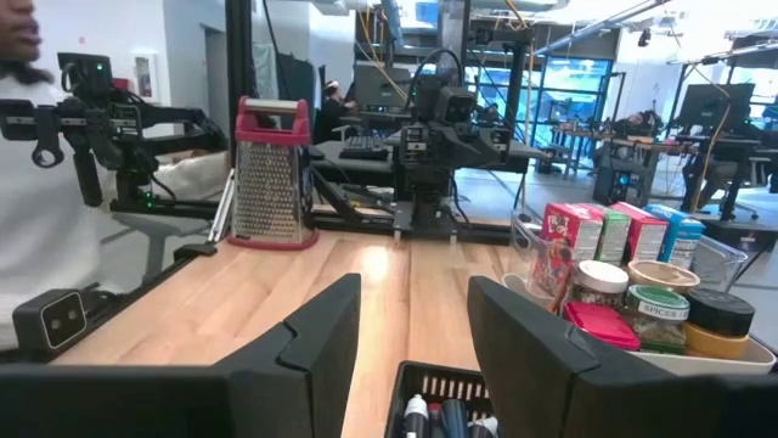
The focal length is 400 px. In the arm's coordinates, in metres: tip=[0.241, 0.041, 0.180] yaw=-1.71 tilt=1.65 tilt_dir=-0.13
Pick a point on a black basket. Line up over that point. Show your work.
Black basket: pixel (444, 402)
Going straight down, the gripper lands: below the picture
Offset right in the picture ≈ 0.045 m
Offset up in the picture ≈ 0.146 m
Picture right, in the arm's axes = (cos(yaw), sin(yaw)) = (cos(-1.71), sin(-1.71)) = (-0.139, -0.990)
Picture up, in the arm's axes = (-sin(yaw), cos(yaw)) = (0.990, -0.139)
Move = offset right · picture right + offset up · picture up = 0.045 · (-0.139, -0.990) + 0.146 · (0.990, -0.139) = (0.138, -0.065) m
Target = tip + move = (0.241, 0.041) + (0.138, -0.065) = (0.379, -0.024) m
Distance to move = √(0.138² + (-0.065)²) = 0.153 m
Lined up already (within 0.02 m)? 0.153 ≥ 0.02, so no
